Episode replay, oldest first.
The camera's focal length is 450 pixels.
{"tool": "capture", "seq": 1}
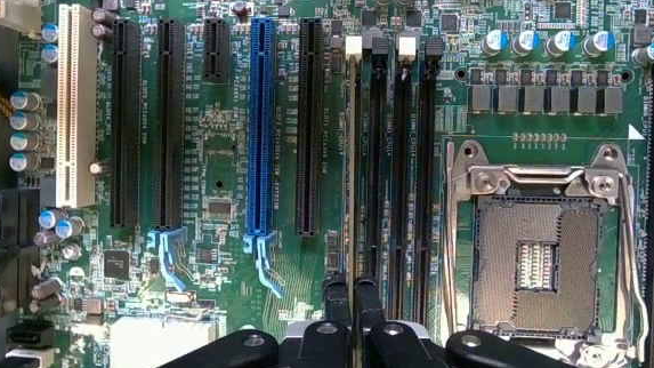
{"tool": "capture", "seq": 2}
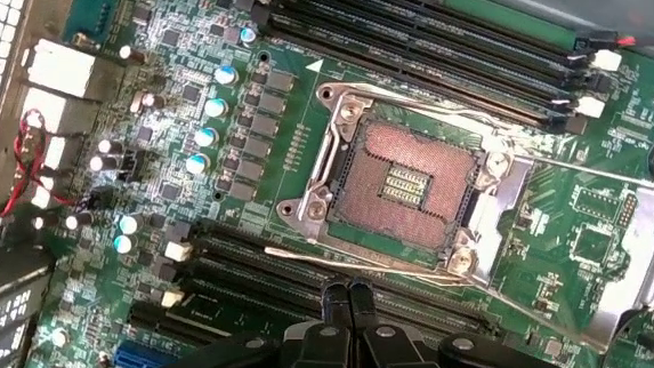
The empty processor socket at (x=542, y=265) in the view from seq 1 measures 4.8cm across.
